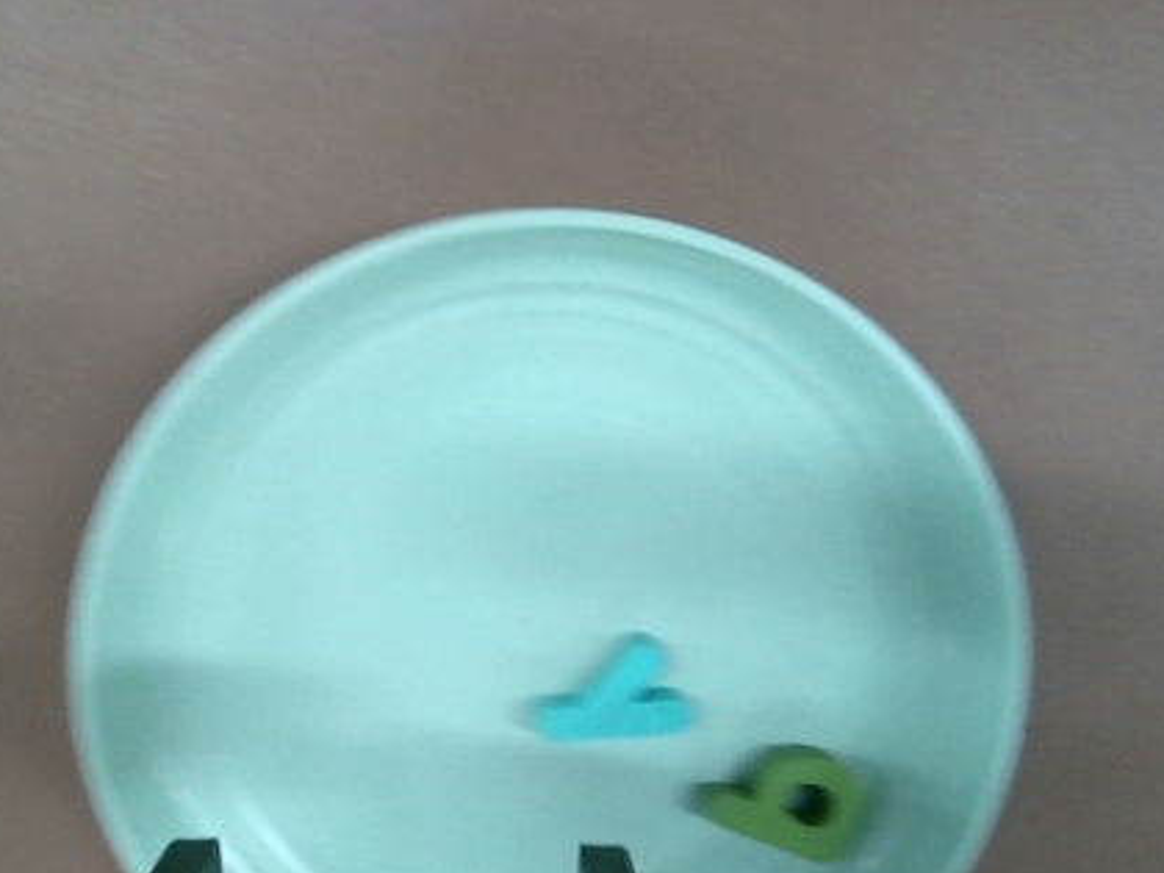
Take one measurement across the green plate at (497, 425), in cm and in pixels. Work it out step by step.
True size ≈ 19.8 cm
Opposite edges: (87, 783), (1006, 511)
Size in pixels = √((1006 - 87)² + (783 - 511)²) = 958 px
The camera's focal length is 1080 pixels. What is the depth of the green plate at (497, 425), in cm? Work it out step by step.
Distance from the camera = focal length · true size / size in pixels = 1080 · 19.8 / 958 = 22.3 cm
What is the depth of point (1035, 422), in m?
0.236
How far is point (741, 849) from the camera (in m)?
0.251
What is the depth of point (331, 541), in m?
0.236
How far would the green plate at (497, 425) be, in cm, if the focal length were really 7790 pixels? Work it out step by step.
Distance from the camera = focal length · true size / size in pixels = 7790 · 19.8 / 958 = 161.0 cm
